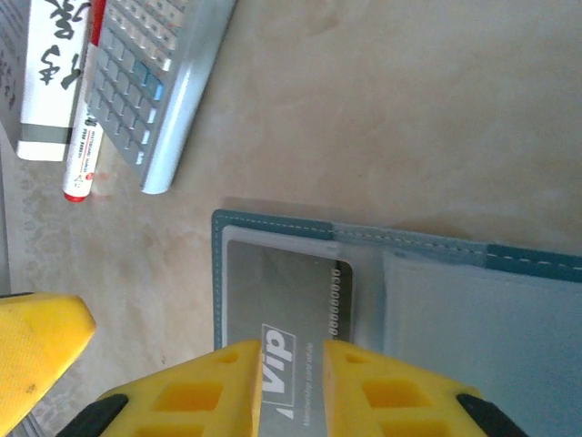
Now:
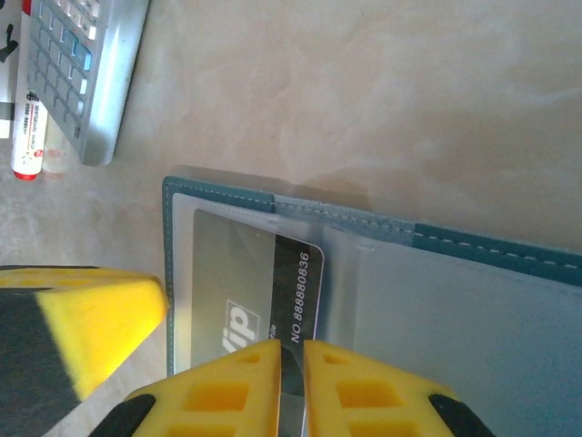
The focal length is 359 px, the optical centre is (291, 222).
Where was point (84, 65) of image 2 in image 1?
[154, 95]
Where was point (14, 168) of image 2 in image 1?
[65, 190]
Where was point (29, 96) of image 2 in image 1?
[87, 122]
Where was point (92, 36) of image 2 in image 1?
[166, 68]
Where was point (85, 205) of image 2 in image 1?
[135, 230]
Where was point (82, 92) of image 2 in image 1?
[149, 121]
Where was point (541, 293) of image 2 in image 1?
out of view
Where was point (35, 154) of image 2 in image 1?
[87, 177]
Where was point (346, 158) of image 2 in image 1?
[448, 202]
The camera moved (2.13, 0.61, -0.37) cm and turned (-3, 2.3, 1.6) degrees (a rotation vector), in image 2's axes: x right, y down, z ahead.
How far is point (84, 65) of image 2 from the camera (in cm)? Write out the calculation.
Same point in image 1: (154, 95)
Lens distortion: small
With the camera's turn undone = (154, 95) rotated by (3, -2.3, -1.6) degrees = (130, 75)
Parallax in x = 130 − 84 = 46 px
Pixels from centre = 130 − 291 = -161 px
Depth = (focal length × move right − pixels from centre × move ahead) / parallax = (359 × 2.13 − (-161) × (-0.37)) / 46 = (764.67 − 59.57) / 46 = 705.1 / 46 = 15.3 cm
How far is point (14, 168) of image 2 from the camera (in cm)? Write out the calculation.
Same point in image 1: (65, 190)
Lens distortion: small
With the camera's turn undone = (65, 190) rotated by (3, -2.3, -1.6) degrees = (42, 177)
Parallax in x = 42 − 14 = 28 px
Pixels from centre = 42 − 291 = -249 px
Depth = (focal length × move right − pixels from centre × move ahead) / parallax = (359 × 2.13 − (-249) × (-0.37)) / 28 = (764.67 − 92.13) / 28 = 672.54 / 28 = 24.0 cm
